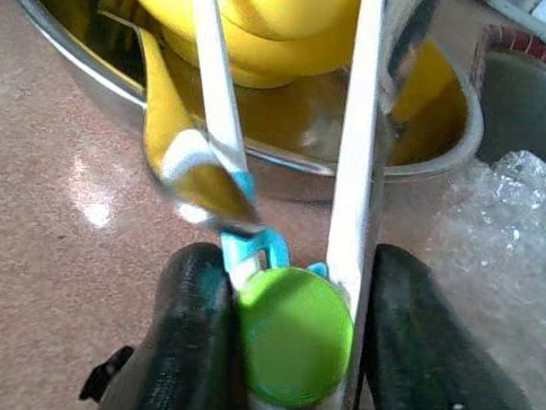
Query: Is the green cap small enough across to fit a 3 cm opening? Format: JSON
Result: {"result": true}
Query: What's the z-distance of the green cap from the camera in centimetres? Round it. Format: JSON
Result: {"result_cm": 8}
